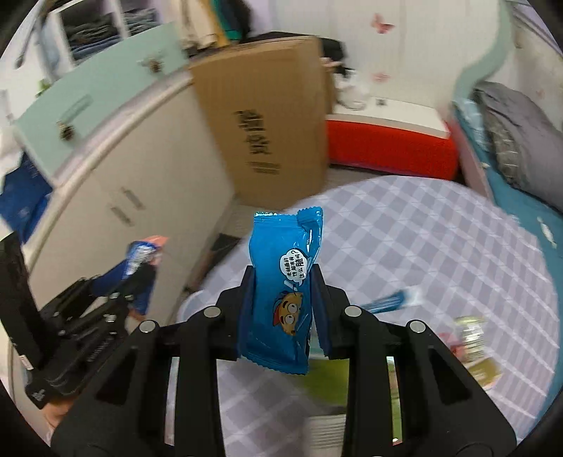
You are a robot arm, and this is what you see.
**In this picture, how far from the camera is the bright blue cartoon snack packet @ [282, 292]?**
Depth: 10.9cm.

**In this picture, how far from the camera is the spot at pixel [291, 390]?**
Depth: 15.2cm.

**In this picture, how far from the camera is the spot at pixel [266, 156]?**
Depth: 89.9cm.

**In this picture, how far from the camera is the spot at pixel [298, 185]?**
Depth: 98.5cm.

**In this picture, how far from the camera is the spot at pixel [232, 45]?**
Depth: 76.4cm.

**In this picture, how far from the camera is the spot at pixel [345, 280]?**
Depth: 21.1cm.

